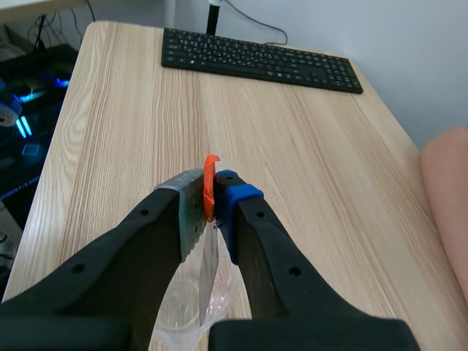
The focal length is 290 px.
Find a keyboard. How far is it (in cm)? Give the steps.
Location: (259, 59)
Opposite edges: (162, 47), (356, 74)
Span in the image = √((356 − 162)² + (74 − 47)²) = 196 px
Real span ≈ 40.9 cm
Distance = focal length × real span / span in the image = 290 × 40.9 / 196 = 60.5 cm
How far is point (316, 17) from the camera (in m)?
0.687
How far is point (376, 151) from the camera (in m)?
0.490
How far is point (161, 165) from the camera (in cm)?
36.9
